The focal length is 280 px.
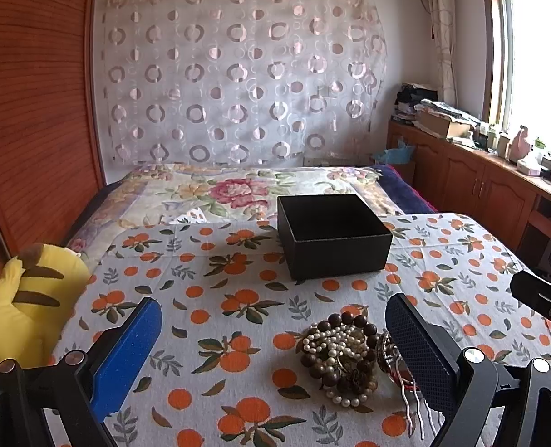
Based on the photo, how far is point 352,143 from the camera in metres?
2.203

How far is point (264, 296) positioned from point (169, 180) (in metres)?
1.141

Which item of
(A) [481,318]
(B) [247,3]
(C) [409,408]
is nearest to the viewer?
(C) [409,408]

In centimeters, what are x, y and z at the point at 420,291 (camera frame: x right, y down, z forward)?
(18.4, 8.7, 31.3)

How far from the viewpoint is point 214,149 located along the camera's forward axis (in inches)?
83.25

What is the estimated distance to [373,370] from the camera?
221mm

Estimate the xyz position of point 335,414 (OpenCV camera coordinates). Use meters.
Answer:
(0.049, 0.156, 0.186)

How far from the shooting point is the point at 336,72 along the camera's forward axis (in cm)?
192.2

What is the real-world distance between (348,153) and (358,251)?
2.077 m

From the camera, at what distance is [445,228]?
451 mm

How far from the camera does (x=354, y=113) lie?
2087 millimetres

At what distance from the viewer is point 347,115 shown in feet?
6.872

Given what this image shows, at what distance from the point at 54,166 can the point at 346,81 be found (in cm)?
203.4

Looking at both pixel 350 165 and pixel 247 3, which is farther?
pixel 350 165

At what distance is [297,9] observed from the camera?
1653 millimetres

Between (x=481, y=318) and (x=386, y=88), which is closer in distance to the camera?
(x=481, y=318)

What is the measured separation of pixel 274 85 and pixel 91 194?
1511 mm

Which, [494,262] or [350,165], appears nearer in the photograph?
[494,262]

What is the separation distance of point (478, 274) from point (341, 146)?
6.636 ft

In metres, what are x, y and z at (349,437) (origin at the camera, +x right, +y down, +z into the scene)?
(0.058, 0.168, 0.165)

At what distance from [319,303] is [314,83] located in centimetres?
204.8

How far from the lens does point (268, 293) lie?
316mm

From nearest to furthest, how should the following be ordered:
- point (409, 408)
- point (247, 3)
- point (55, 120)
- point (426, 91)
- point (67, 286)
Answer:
point (409, 408), point (67, 286), point (55, 120), point (247, 3), point (426, 91)
